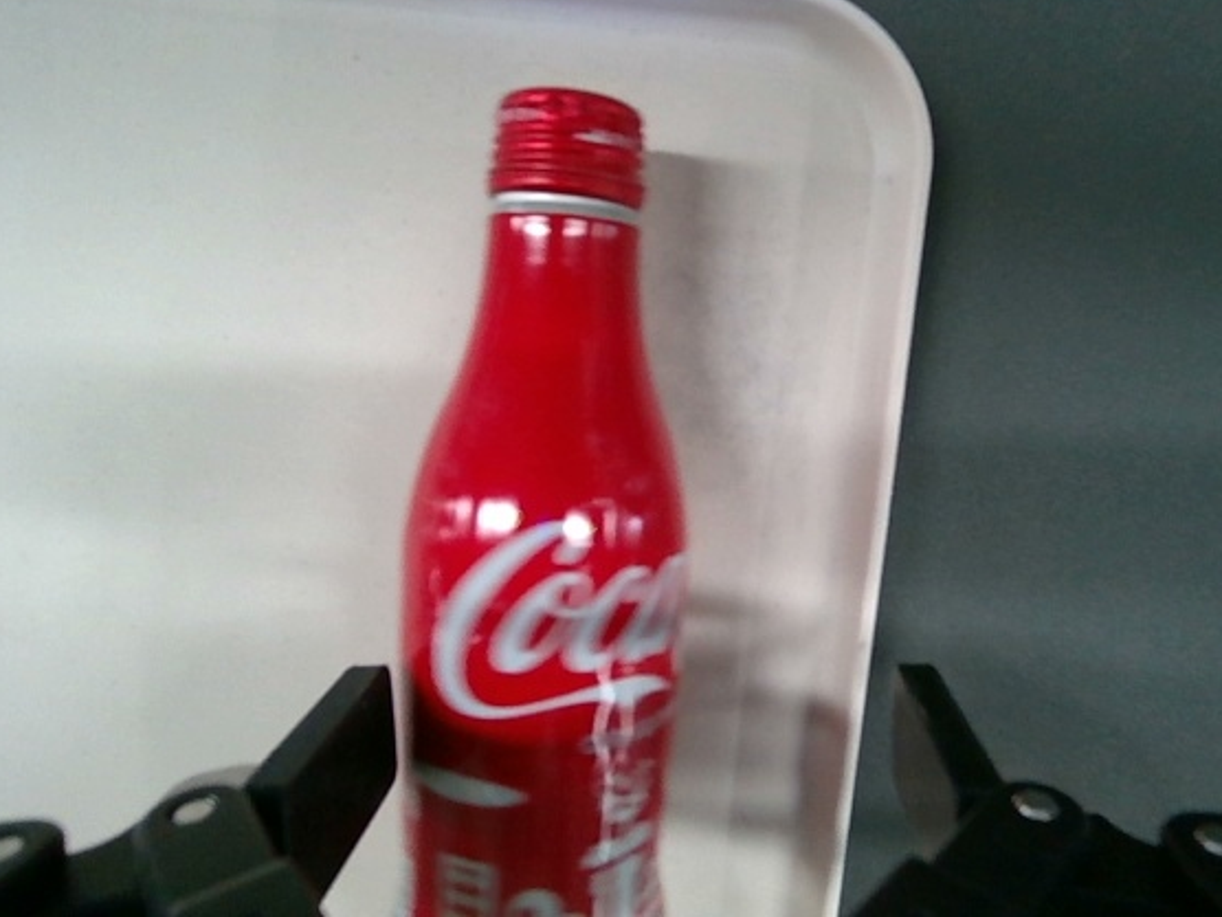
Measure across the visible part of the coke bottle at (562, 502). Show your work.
Physical span ≈ 4.6 cm
Opposite edges: (412, 502), (680, 502)
Span in the image = 680 − 412 = 268 px
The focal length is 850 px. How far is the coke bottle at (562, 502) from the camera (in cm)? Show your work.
Distance from the camera = focal length × physical span / span in the image = 850 × 4.6 / 268 = 14.6 cm
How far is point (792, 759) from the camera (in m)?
0.191
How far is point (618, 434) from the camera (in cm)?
14.4
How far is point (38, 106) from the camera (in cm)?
18.6
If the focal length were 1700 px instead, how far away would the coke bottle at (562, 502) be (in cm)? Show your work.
Distance from the camera = focal length × physical span / span in the image = 1700 × 4.6 / 268 = 29.2 cm
